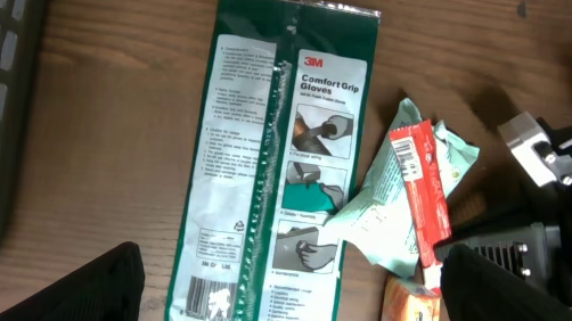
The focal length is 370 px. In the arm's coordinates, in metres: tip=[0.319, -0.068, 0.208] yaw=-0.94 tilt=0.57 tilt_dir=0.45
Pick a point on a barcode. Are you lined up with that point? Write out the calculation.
Barcode: pixel (210, 297)
Spot straight below the gripper: (259, 202)
Offset right in the image: about -0.035 m
Offset up in the image: about -0.072 m
Image right, in the arm's axes = (cos(yaw), sin(yaw)) = (cos(-0.94), sin(-0.94)) = (0.590, -0.808)
Image up, in the arm's axes = (-sin(yaw), cos(yaw)) = (0.808, 0.590)
Move = offset right * image right + offset up * image up = -0.035 * (0.590, -0.808) + (-0.072) * (0.808, 0.590) = (-0.079, -0.014) m
Target = tip + move = (0.319, -0.068) + (-0.079, -0.014) = (0.240, -0.082) m
Length of the move = sqrt((-0.079)^2 + (-0.014)^2) = 0.080 m
Lined up (within 0.02 m)? 0.080 >= 0.02, so no
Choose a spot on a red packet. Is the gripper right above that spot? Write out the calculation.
Red packet: pixel (413, 138)
Spot straight below the gripper: (259, 202)
Offset right in the image: about 0.116 m
Offset up in the image: about 0.050 m
Image right, in the arm's axes = (cos(yaw), sin(yaw)) = (cos(-0.94), sin(-0.94)) = (0.590, -0.808)
Image up, in the arm's axes = (-sin(yaw), cos(yaw)) = (0.808, 0.590)
Move = offset right * image right + offset up * image up = 0.116 * (0.590, -0.808) + 0.050 * (0.808, 0.590) = (0.109, -0.064) m
Target = tip + move = (0.319, -0.068) + (0.109, -0.064) = (0.428, -0.132) m
Length of the move = sqrt(0.109^2 + (-0.064)^2) = 0.126 m
Lined up (within 0.02 m)? 0.126 >= 0.02, so no
